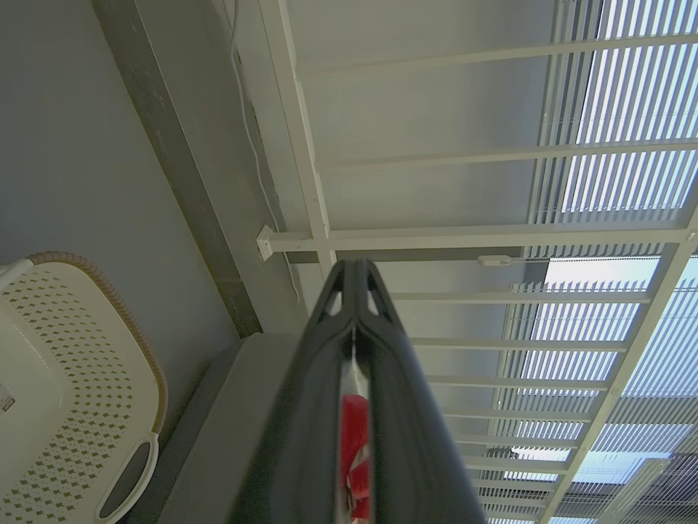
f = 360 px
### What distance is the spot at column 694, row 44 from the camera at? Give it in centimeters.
64.3 cm.

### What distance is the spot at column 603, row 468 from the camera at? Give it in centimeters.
155.4 cm.

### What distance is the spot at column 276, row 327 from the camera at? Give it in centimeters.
104.0 cm.

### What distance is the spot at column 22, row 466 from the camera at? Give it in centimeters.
41.4 cm.

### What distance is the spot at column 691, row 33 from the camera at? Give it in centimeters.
63.2 cm.

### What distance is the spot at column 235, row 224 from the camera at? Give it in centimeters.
81.7 cm.

